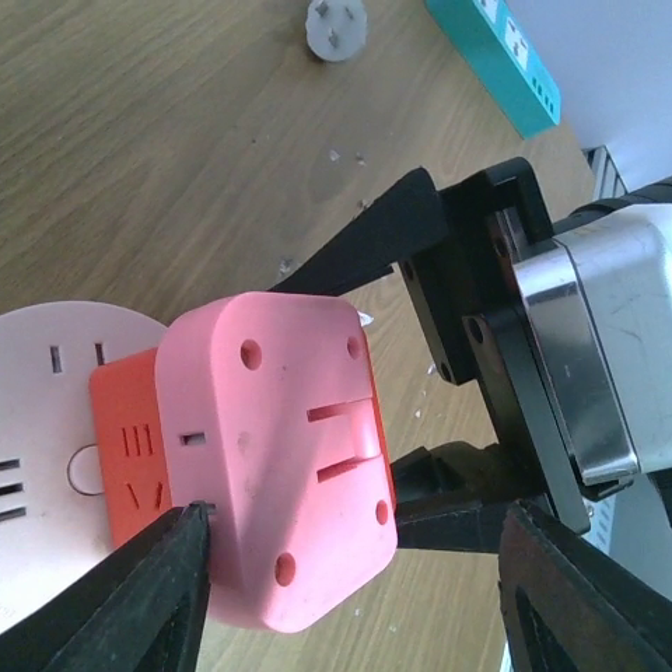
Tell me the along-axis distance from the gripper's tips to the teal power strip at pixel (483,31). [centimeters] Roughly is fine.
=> 40
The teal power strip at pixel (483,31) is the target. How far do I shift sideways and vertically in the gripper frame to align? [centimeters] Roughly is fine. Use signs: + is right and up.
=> [10, 11]
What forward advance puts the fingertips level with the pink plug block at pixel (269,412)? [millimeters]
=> 21
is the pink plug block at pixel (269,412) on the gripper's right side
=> no
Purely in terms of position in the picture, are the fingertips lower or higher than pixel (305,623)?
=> higher
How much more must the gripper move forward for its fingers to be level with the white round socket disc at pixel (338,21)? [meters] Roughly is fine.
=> 0.26
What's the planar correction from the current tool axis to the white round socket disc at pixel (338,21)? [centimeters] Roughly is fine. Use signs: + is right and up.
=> [-1, 10]
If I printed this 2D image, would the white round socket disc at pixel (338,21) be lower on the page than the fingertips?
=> no
